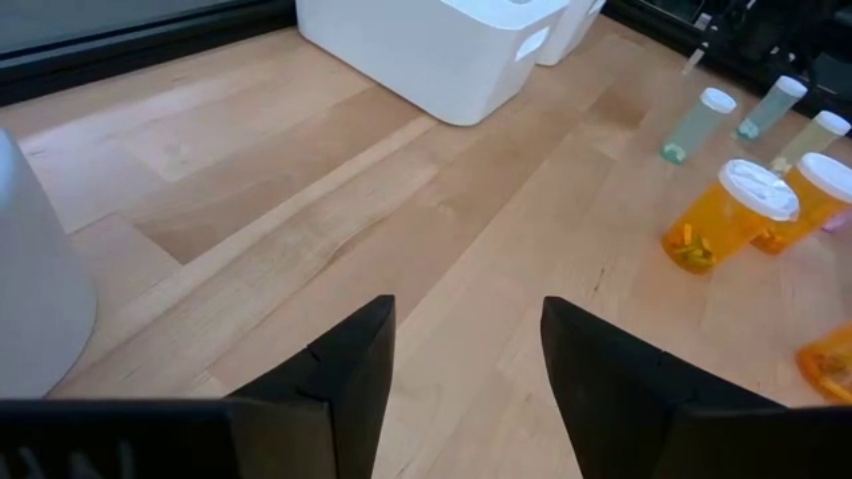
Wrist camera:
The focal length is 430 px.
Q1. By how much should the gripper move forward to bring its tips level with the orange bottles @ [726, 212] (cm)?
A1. ~15.3 cm

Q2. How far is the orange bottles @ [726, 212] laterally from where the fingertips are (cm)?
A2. right 16.8 cm

